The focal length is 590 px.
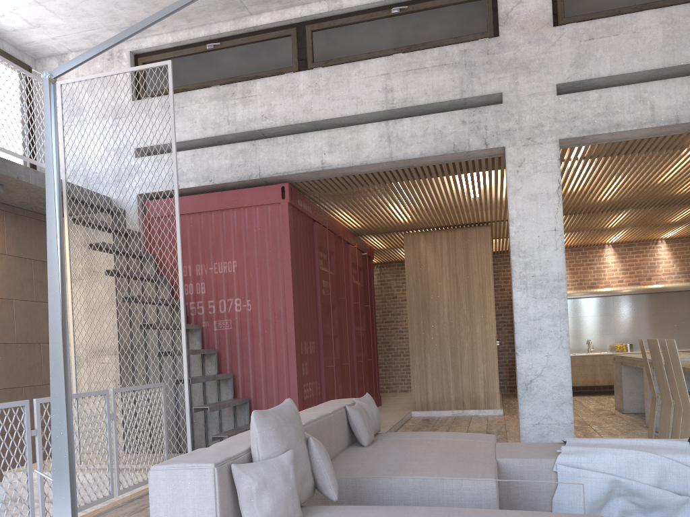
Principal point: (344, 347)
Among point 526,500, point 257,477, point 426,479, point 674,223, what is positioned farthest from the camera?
point 674,223

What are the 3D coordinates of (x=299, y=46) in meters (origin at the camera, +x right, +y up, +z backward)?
(-0.52, 3.43, -6.73)

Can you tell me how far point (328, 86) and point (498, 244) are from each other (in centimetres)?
679

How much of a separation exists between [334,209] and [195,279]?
8.13ft

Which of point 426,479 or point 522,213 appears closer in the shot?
point 426,479

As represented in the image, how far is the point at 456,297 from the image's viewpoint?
10.1 m

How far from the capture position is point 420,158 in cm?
635

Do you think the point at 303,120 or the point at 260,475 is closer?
the point at 260,475

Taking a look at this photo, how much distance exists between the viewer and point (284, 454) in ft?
9.25

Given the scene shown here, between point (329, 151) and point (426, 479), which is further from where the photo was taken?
point (329, 151)

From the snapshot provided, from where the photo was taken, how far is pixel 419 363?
10243 mm

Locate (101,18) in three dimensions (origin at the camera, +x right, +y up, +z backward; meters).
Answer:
(-2.75, 3.72, -6.68)

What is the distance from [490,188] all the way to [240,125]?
10.7 ft

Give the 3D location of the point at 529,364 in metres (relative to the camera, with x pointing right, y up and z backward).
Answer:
(1.89, -0.18, -6.06)

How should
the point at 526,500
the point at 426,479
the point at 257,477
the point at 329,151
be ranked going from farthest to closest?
the point at 329,151 → the point at 526,500 → the point at 426,479 → the point at 257,477

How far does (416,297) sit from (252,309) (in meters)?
4.06

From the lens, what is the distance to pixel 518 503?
4.06m

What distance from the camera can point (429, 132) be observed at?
6282mm

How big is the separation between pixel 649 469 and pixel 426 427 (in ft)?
16.8

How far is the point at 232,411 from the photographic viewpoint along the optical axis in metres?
6.90

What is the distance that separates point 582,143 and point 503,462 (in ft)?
12.5

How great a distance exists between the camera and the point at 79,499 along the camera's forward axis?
20.4 ft

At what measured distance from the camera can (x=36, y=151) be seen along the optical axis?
24.4 feet
